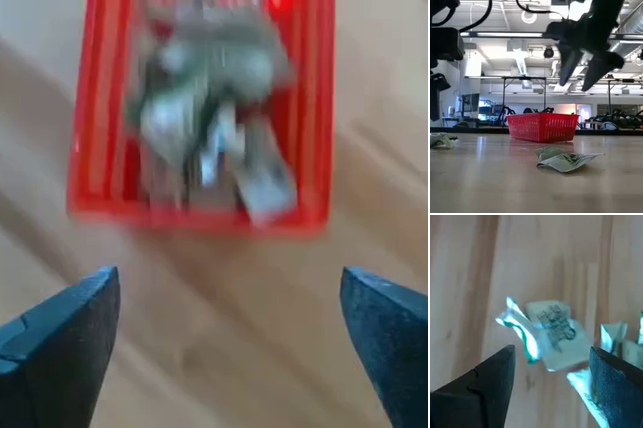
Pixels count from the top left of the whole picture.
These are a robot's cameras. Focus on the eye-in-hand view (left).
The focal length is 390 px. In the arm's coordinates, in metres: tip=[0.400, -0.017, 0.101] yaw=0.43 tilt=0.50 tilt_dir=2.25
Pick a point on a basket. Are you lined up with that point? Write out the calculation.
Basket: pixel (202, 119)
Going straight down, the gripper lands at: (245, 273)
Gap right in the image ≈ -0.021 m
Gap up in the image ≈ 0.078 m
Image right, in the arm's axes = (cos(yaw), sin(yaw)) = (cos(0.43), sin(0.43)) = (0.909, 0.417)
Image up, in the arm's axes = (-sin(yaw), cos(yaw)) = (-0.417, 0.909)
Move = gap right × image right + gap up × image up = -0.021 × (0.909, 0.417) + 0.078 × (-0.417, 0.909) = (-0.052, 0.062) m
Goal = tip + move = (0.400, -0.017) + (-0.052, 0.062) = (0.348, 0.045) m
Distance to move = √((-0.052)² + 0.062²) = 0.081 m
Lined up (within 0.02 m)? 0.081 ≥ 0.02, so no
